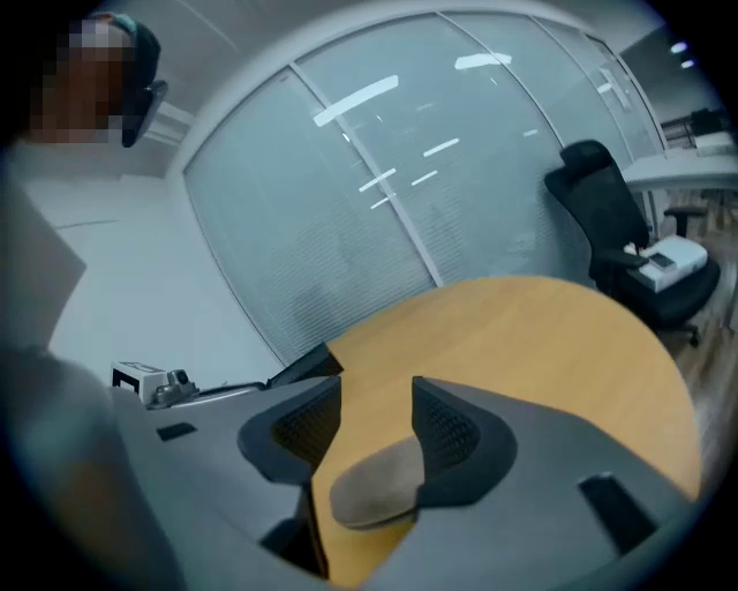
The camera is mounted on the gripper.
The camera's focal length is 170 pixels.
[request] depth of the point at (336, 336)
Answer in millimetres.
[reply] 937 millimetres
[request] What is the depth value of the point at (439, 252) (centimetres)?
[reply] 76.2 centimetres
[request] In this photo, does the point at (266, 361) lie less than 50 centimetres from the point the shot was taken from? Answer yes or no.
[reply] no
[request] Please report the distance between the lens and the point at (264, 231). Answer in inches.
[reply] 32.0 inches
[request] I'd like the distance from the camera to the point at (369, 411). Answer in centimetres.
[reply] 29.7 centimetres
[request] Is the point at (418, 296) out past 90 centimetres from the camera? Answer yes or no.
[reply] no
